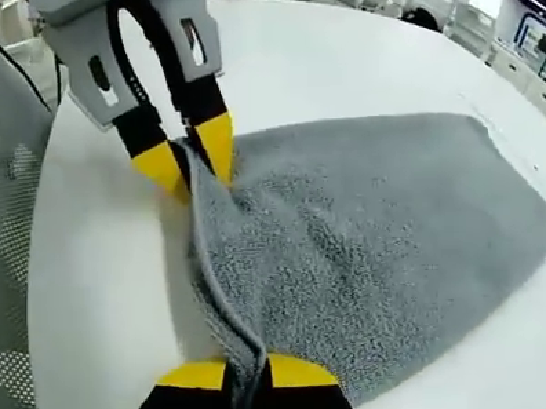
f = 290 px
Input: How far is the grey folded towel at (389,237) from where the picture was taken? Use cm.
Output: 16.7 cm
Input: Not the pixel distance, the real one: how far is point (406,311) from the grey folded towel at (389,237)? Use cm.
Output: 4.7 cm
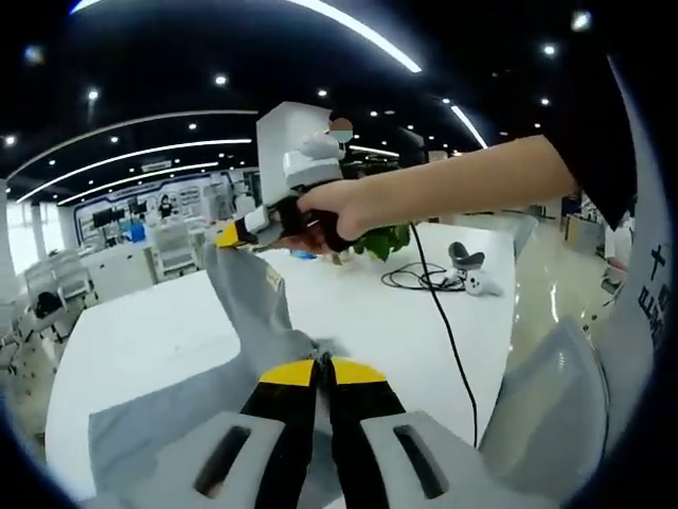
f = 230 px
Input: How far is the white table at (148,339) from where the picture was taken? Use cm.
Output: 44.7 cm
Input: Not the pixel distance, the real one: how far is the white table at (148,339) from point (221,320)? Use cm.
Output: 24.6 cm
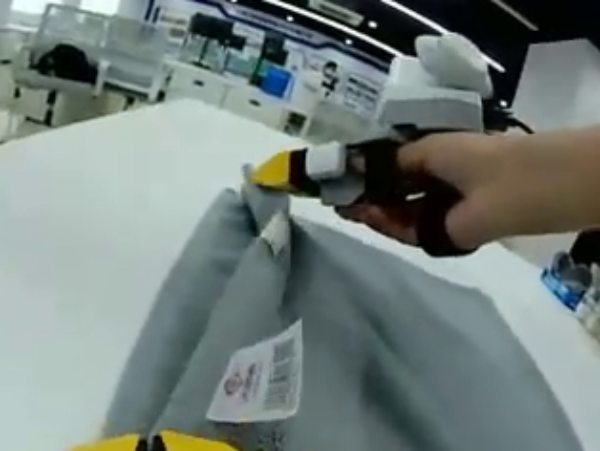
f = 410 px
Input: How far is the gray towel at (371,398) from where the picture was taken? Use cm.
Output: 19.6 cm
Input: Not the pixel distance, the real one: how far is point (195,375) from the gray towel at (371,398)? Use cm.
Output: 10.1 cm
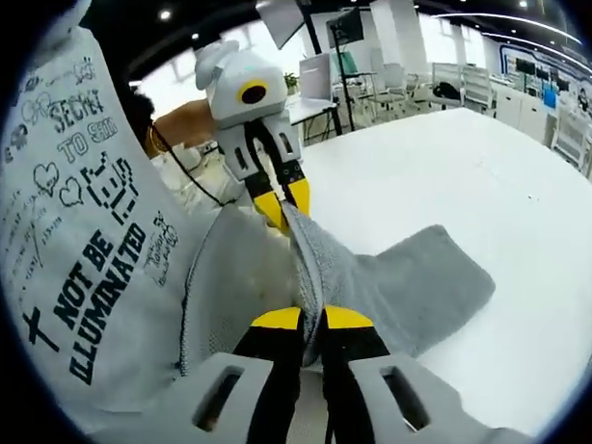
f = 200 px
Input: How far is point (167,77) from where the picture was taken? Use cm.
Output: 301.3 cm
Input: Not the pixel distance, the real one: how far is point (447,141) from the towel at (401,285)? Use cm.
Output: 60.6 cm
